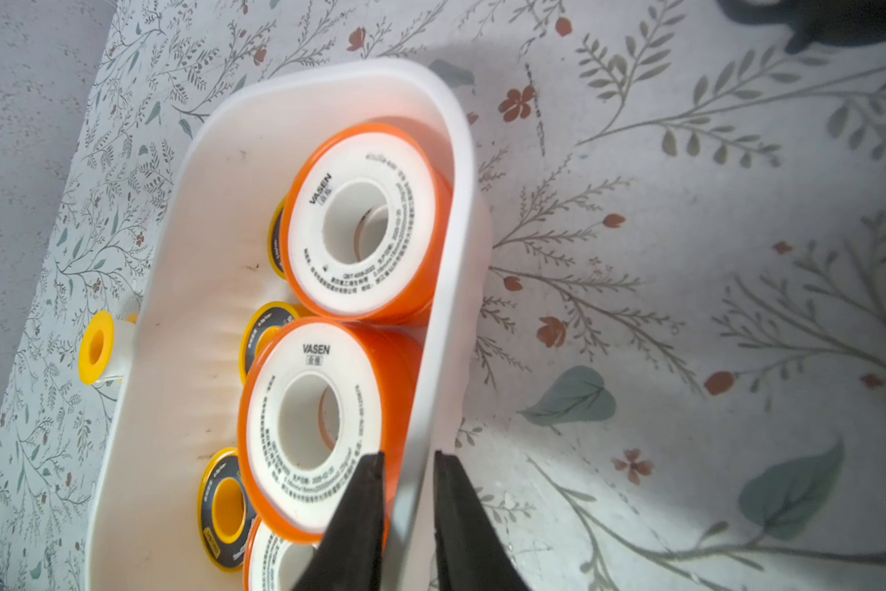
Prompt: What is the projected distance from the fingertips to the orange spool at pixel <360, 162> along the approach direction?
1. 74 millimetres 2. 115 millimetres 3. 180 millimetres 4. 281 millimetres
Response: 1

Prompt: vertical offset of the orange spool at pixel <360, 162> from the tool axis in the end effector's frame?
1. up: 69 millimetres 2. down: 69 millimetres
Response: 1

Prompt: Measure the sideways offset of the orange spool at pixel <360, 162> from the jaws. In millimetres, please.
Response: left: 20 millimetres

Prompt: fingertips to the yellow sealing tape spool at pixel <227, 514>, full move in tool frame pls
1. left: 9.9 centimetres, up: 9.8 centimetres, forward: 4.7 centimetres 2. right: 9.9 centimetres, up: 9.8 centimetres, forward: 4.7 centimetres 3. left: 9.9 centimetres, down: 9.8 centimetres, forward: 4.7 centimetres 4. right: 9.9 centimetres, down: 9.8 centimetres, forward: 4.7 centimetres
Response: 3

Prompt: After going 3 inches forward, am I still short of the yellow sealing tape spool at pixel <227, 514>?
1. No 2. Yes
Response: 1

